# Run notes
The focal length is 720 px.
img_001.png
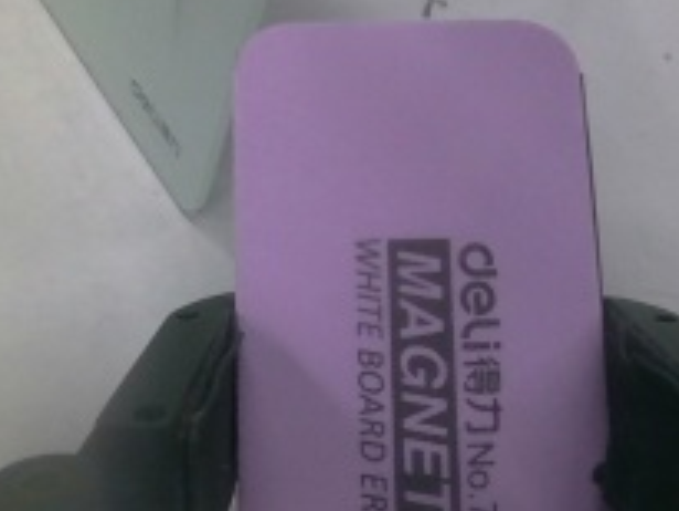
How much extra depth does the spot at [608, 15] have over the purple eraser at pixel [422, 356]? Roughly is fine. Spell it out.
eleven centimetres
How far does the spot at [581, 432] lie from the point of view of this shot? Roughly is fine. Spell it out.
eight centimetres
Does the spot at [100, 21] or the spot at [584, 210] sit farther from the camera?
the spot at [100, 21]
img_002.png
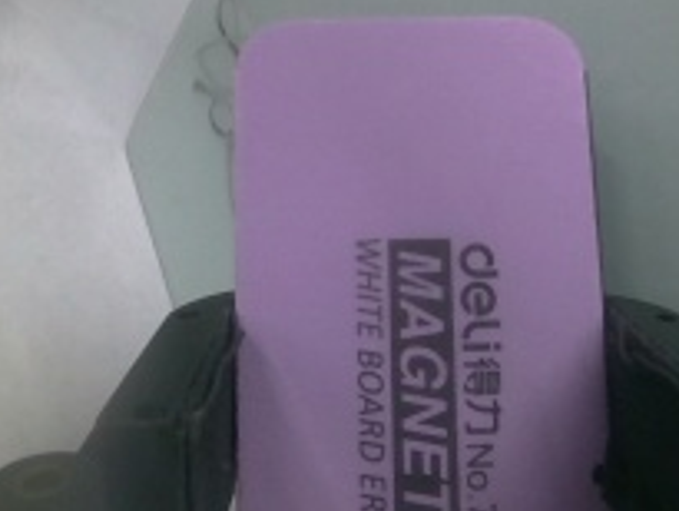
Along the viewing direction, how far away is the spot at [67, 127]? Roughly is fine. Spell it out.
twenty-seven centimetres
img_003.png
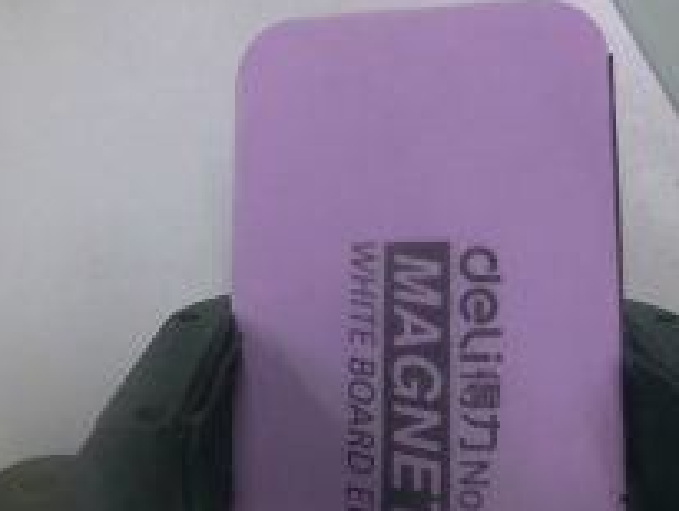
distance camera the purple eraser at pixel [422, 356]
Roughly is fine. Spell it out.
eight centimetres
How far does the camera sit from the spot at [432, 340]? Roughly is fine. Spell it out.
eight centimetres
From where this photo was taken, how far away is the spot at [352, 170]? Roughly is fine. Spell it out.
eight centimetres
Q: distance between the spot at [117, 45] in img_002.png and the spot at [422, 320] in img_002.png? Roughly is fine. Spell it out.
twenty-six centimetres
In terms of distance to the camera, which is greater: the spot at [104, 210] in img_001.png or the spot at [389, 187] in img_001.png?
the spot at [104, 210] in img_001.png
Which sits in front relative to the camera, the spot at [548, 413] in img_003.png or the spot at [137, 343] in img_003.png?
the spot at [548, 413] in img_003.png
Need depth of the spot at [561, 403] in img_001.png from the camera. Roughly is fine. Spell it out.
eight centimetres
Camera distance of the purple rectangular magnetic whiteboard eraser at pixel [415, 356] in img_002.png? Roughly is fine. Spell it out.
eight centimetres
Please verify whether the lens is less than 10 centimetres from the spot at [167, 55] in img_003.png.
no
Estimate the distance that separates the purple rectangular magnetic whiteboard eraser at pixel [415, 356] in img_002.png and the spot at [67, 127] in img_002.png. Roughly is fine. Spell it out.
twenty-three centimetres
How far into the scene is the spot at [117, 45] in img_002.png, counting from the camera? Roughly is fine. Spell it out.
thirty-one centimetres
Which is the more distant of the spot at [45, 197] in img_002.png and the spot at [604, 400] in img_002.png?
the spot at [45, 197] in img_002.png
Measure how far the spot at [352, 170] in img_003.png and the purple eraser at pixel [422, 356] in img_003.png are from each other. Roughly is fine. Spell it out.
two centimetres
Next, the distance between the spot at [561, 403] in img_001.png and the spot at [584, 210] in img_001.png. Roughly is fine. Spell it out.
two centimetres
